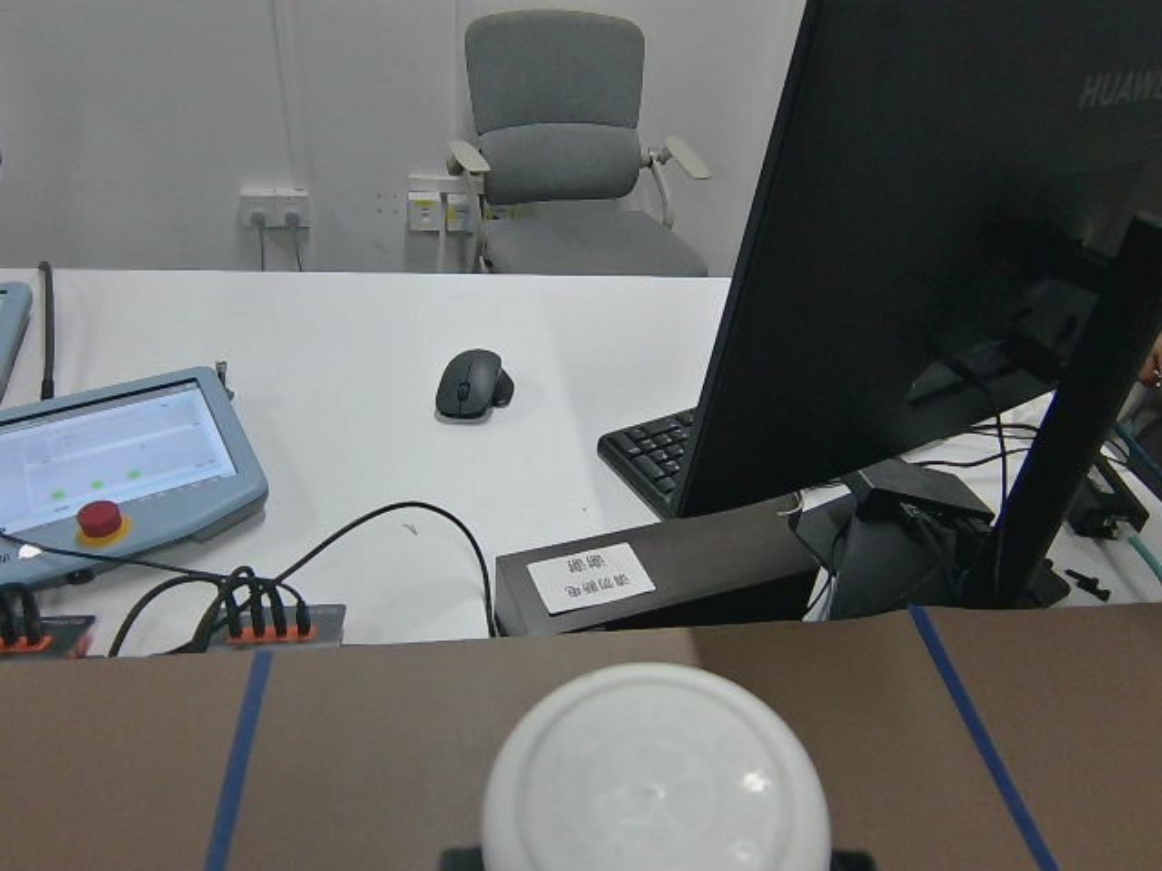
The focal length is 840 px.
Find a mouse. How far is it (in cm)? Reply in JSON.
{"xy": [474, 381], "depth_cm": 84.8}
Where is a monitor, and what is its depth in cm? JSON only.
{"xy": [950, 254], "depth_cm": 49.8}
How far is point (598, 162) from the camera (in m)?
2.072
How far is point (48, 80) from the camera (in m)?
1.982
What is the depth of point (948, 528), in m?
0.703
